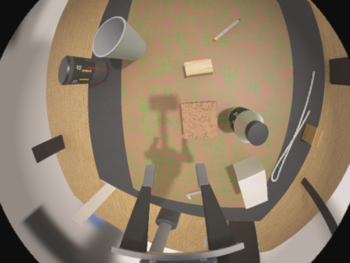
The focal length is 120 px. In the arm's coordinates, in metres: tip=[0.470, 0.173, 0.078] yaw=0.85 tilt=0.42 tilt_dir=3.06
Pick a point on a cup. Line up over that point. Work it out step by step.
Cup: pixel (111, 37)
Where the gripper would land: (187, 138)
Error right in the image ≈ -0.144 m
Error up in the image ≈ 0.217 m
Image right, in the arm's axes = (cos(yaw), sin(yaw)) = (cos(0.85), sin(0.85)) = (0.660, 0.751)
Image up, in the arm's axes = (-sin(yaw), cos(yaw)) = (-0.751, 0.660)
Move = error right * image right + error up * image up = -0.144 * (0.660, 0.751) + 0.217 * (-0.751, 0.660) = (-0.258, 0.035) m
New position = tip + move = (0.470, 0.173) + (-0.258, 0.035) = (0.212, 0.208) m
Distance to move = sqrt((-0.258)^2 + 0.035^2) = 0.260 m
Lined up to begin with (within 0.02 m)? 0.260 >= 0.02, so no
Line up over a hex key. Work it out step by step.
Hex key: pixel (192, 193)
Where the gripper would land: (187, 138)
Error right in the image ≈ 0.015 m
Error up in the image ≈ -0.168 m
Image right, in the arm's axes = (cos(yaw), sin(yaw)) = (cos(0.85), sin(0.85)) = (0.660, 0.751)
Image up, in the arm's axes = (-sin(yaw), cos(yaw)) = (-0.751, 0.660)
Move = error right * image right + error up * image up = 0.015 * (0.660, 0.751) + (-0.168) * (-0.751, 0.660) = (0.136, -0.100) m
New position = tip + move = (0.470, 0.173) + (0.136, -0.100) = (0.606, 0.073) m
Distance to move = sqrt(0.136^2 + (-0.100)^2) = 0.169 m
Lined up to begin with (within 0.02 m)? 0.169 >= 0.02, so no
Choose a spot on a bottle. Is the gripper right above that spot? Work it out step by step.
Bottle: pixel (247, 125)
Where the gripper would land: (187, 138)
Error right in the image ≈ 0.087 m
Error up in the image ≈ 0.045 m
Image right, in the arm's axes = (cos(yaw), sin(yaw)) = (cos(0.85), sin(0.85)) = (0.660, 0.751)
Image up, in the arm's axes = (-sin(yaw), cos(yaw)) = (-0.751, 0.660)
Move = error right * image right + error up * image up = 0.087 * (0.660, 0.751) + 0.045 * (-0.751, 0.660) = (0.024, 0.095) m
New position = tip + move = (0.470, 0.173) + (0.024, 0.095) = (0.494, 0.268) m
Distance to move = sqrt(0.024^2 + 0.095^2) = 0.098 m
Lined up (within 0.02 m)? 0.098 >= 0.02, so no
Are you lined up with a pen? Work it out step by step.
Pen: pixel (226, 29)
Where the gripper would land: (187, 138)
Error right in the image ≈ 0.080 m
Error up in the image ≈ 0.218 m
Image right, in the arm's axes = (cos(yaw), sin(yaw)) = (cos(0.85), sin(0.85)) = (0.660, 0.751)
Image up, in the arm's axes = (-sin(yaw), cos(yaw)) = (-0.751, 0.660)
Move = error right * image right + error up * image up = 0.080 * (0.660, 0.751) + 0.218 * (-0.751, 0.660) = (-0.111, 0.204) m
New position = tip + move = (0.470, 0.173) + (-0.111, 0.204) = (0.359, 0.377) m
Distance to move = sqrt((-0.111)^2 + 0.204^2) = 0.232 m
Lined up (within 0.02 m)? 0.232 >= 0.02, so no
